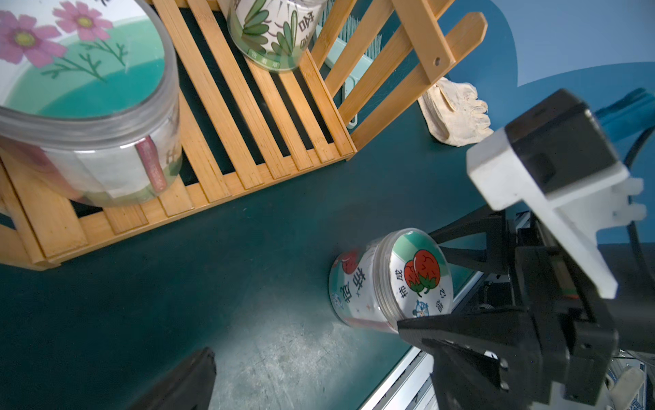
the depth at the seed jar at 386,280? (in cm) Round it. Spell it out. Seventeen centimetres
Estimate how far from the lens the spot at 569,192 is. (in cm) Round it. Spell it out. Nine centimetres
Is the spot at 446,396 located more distant from the camera compared to the spot at 425,21? No
Camera distance of the spot at 323,306? (in cm) Round it. Spell it out. Twenty-three centimetres
